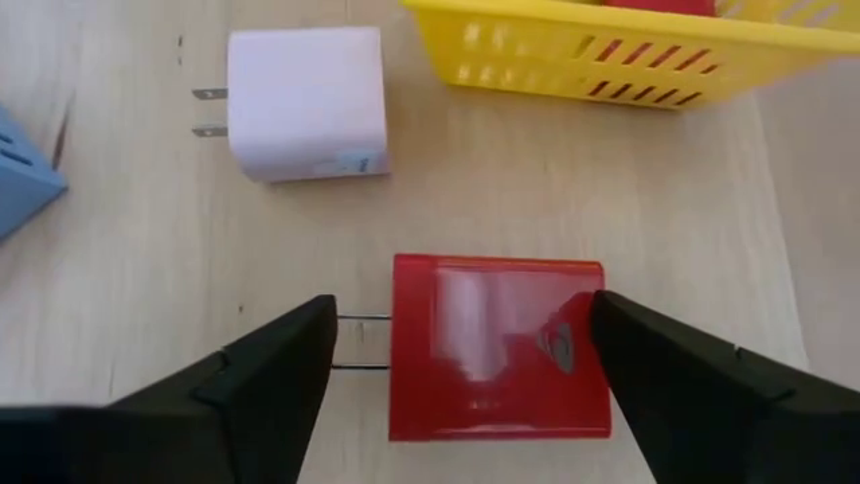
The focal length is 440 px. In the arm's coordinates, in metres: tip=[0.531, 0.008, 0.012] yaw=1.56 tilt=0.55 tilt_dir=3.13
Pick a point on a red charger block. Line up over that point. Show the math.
Red charger block: pixel (495, 347)
Spot straight below the gripper: (470, 313)
Gap right in the image: about 0.005 m
Gap up in the image: about -0.008 m
Image right, in the arm's axes = (cos(yaw), sin(yaw)) = (cos(1.56), sin(1.56)) = (0.011, 1.000)
Image up, in the arm's axes = (-sin(yaw), cos(yaw)) = (-1.000, 0.011)
Move = gap right * image right + gap up * image up = 0.005 * (0.011, 1.000) + (-0.008) * (-1.000, 0.011) = (0.008, 0.005) m
Goal = tip + move = (0.531, 0.008) + (0.008, 0.005) = (0.539, 0.013) m
Length of the move = sqrt(0.008^2 + 0.005^2) = 0.009 m
Lined up before moving (within 0.02 m)? 0.009 < 0.02, so yes
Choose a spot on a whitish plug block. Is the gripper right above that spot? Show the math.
Whitish plug block: pixel (307, 105)
Spot straight below the gripper: (470, 313)
Gap right in the image: about -0.042 m
Gap up in the image: about 0.053 m
Image right, in the arm's axes = (cos(yaw), sin(yaw)) = (cos(1.56), sin(1.56)) = (0.011, 1.000)
Image up, in the arm's axes = (-sin(yaw), cos(yaw)) = (-1.000, 0.011)
Move = gap right * image right + gap up * image up = -0.042 * (0.011, 1.000) + 0.053 * (-1.000, 0.011) = (-0.053, -0.041) m
Goal = tip + move = (0.531, 0.008) + (-0.053, -0.041) = (0.478, -0.033) m
Length of the move = sqrt((-0.053)^2 + (-0.041)^2) = 0.067 m
Lined up (within 0.02 m)? 0.067 >= 0.02, so no
